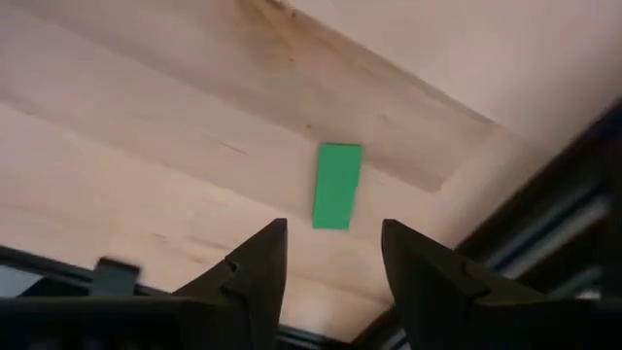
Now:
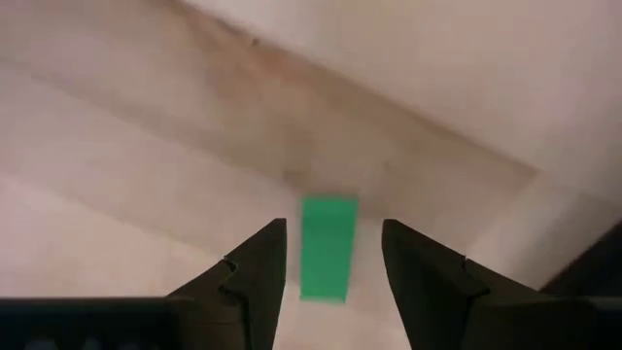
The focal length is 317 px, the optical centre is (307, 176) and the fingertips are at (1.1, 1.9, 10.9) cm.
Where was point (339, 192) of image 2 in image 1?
[349, 140]
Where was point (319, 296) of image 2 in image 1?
[327, 227]
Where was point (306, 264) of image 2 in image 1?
[319, 202]
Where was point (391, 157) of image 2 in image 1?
[389, 113]
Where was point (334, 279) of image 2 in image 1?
[340, 213]
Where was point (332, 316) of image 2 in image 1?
[338, 242]
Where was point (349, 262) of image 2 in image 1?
[353, 198]
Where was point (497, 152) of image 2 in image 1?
[467, 110]
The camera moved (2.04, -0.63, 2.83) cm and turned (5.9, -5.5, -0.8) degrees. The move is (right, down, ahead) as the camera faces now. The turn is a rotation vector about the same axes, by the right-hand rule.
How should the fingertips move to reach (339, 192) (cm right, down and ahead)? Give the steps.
Same point in image 1: (349, 140)
Lens distortion: small
Without the rotation = (349, 140) rotated by (-5.9, 5.5, 0.8) degrees = (380, 173)
Shift in x = 380 - 339 = 41 px
Pixels from centre = 380 - 307 = 73 px
Depth = (focal length * move right - pixels from centre * move ahead) / shift = (317 * 2.04 - 73 * 2.83) / 41 = (646.68 - 206.59) / 41 = 440.09 / 41 = 10.7 cm
Right of the camera = (x - centre x) * depth / focal length = (339 - 307) * 10.7 / 317 = 1.1 cm
Down from the camera = (y - centre y) * depth / focal length = (192 - 176) * 10.7 / 317 = 0.5 cm
Offset = (right, down, depth) - fingertips = (1.1, 0.5, 10.7) - (1.1, 1.9, 10.9) = (0.0, -1.4, -0.2) cm
If I closed now, would that point be between the fingertips? maybe
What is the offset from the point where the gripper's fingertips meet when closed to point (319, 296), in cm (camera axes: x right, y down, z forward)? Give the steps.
Same point in image 1: (327, 227)
Lens distortion: small
Without the rotation = (327, 227) rotated by (-5.9, 5.5, 0.8) degrees = (358, 262)
Shift in x = 358 - 319 = 39 px
Pixels from centre = 358 - 307 = 51 px
Depth = (focal length * move right - pixels from centre * move ahead) / shift = (317 * 2.04 - 51 * 2.83) / 39 = (646.68 - 144.33) / 39 = 502.35 / 39 = 12.9 cm
Right of the camera = (x - centre x) * depth / focal length = (319 - 307) * 12.9 / 317 = 0.5 cm
Down from the camera = (y - centre y) * depth / focal length = (296 - 176) * 12.9 / 317 = 4.9 cm
Offset = (right, down, depth) - fingertips = (0.5, 4.9, 12.9) - (1.1, 1.9, 10.9) = (-0.6, 3.0, 2.0) cm
If I closed now, would that point be between the fingertips? no
